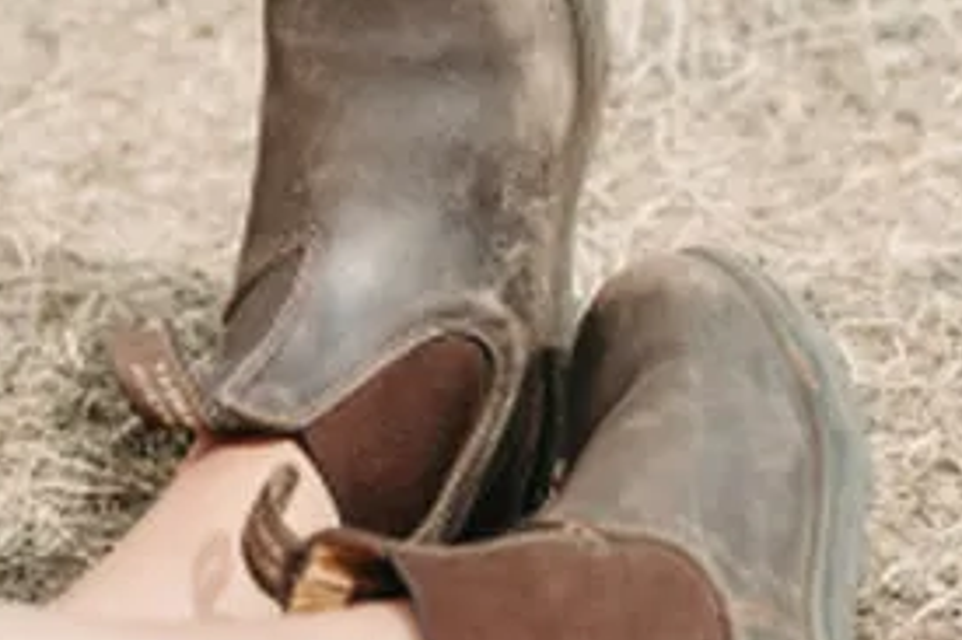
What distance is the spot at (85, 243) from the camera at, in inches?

60.8 in from the camera.

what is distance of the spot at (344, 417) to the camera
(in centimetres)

Looks like 124.4 cm.

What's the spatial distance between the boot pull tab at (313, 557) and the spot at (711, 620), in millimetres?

Approximately 127 mm.

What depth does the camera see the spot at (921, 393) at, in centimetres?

The spot at (921, 393) sits about 137.8 cm away.

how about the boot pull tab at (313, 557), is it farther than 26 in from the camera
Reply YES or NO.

YES.

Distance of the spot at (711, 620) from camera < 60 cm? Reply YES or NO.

NO.

